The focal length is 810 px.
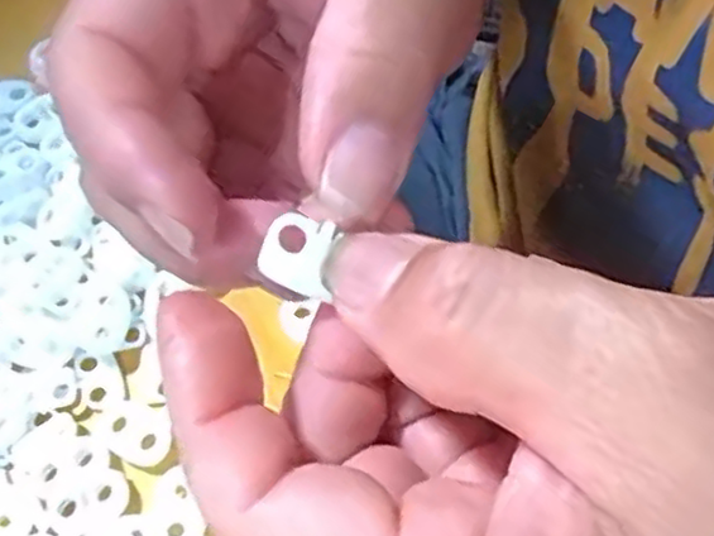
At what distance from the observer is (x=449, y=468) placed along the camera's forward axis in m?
0.140

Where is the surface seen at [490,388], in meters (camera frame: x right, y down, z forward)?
(0.018, 0.016, 0.108)

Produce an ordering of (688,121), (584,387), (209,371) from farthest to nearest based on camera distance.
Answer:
(688,121), (209,371), (584,387)

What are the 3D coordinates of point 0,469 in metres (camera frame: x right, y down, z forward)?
(-0.101, 0.057, 0.228)

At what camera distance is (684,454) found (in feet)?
0.318

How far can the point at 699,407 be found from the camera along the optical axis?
0.098 m

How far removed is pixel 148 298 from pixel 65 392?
1.44 inches

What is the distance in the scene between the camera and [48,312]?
0.796ft

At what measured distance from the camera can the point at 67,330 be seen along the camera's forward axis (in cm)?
24.1

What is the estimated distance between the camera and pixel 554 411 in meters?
0.104

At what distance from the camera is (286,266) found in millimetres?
135

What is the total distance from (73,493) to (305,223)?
13.2 centimetres

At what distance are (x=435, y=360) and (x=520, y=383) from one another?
1.2 cm

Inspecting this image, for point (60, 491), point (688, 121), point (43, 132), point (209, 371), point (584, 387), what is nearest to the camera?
point (584, 387)

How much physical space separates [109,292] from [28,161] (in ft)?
0.190

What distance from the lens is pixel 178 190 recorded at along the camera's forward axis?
123 millimetres

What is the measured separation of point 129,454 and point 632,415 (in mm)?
167

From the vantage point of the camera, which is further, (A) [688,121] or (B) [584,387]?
(A) [688,121]

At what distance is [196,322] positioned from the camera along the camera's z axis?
13.0cm

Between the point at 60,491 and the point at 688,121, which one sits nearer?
the point at 688,121

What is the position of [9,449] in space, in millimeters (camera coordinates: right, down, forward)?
(-99, 51, 229)
